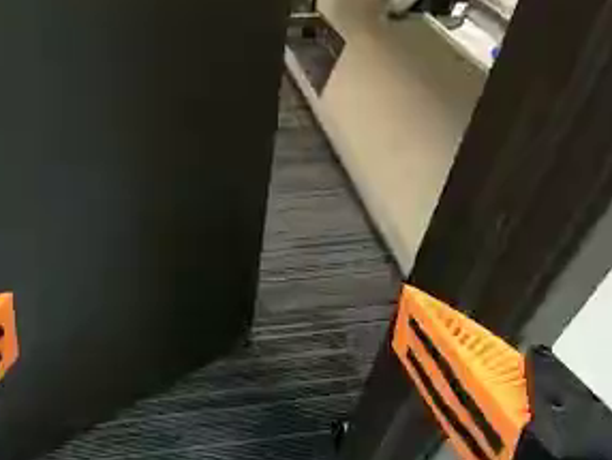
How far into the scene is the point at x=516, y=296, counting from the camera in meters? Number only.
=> 0.43
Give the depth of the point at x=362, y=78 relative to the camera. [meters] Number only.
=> 1.65
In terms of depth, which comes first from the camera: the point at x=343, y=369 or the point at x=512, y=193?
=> point at x=512, y=193
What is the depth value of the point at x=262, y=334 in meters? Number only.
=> 1.22
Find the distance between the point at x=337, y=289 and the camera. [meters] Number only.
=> 1.36
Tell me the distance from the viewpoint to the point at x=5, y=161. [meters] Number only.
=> 0.52
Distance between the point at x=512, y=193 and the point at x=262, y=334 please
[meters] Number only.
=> 0.90
